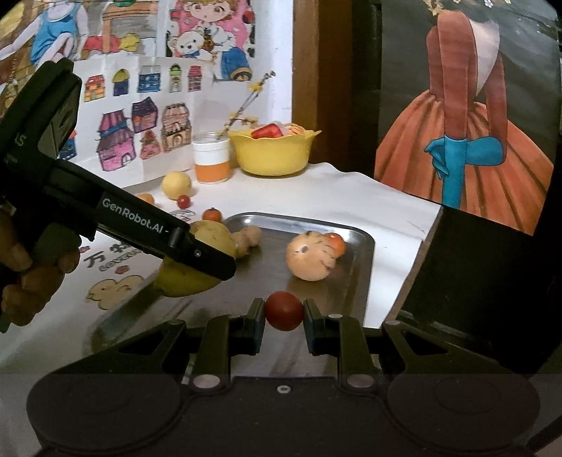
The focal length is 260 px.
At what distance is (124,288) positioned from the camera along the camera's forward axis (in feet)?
0.820

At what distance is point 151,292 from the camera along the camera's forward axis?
0.238 m

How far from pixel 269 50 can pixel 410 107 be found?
0.450m

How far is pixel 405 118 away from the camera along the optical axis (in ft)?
2.238

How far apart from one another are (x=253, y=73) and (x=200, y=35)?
19.7 cm

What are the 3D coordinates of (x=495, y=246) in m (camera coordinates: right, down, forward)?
(0.685, 0.014, 0.649)

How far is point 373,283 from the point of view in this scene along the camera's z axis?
26.7cm

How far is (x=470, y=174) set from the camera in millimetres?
626

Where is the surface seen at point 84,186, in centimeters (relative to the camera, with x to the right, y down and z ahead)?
(-9.3, -2.6, 9.5)

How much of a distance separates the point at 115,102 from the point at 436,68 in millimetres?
820

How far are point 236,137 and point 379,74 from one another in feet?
1.695

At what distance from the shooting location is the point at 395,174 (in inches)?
30.91

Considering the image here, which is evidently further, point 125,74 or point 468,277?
point 468,277

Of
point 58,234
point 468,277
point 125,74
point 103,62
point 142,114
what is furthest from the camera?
point 468,277

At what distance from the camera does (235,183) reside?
1.826 ft

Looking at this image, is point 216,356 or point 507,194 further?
point 507,194

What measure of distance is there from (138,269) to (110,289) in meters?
0.045

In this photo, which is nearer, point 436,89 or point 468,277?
point 436,89

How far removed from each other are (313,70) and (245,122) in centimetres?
24.7

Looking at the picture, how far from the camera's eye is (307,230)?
35.9 centimetres

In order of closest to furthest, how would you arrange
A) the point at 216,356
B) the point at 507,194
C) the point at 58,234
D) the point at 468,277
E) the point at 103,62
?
the point at 216,356
the point at 58,234
the point at 103,62
the point at 507,194
the point at 468,277

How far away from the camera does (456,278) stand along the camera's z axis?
754 mm

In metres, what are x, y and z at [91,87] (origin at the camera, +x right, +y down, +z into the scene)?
(-0.339, -0.274, 0.309)
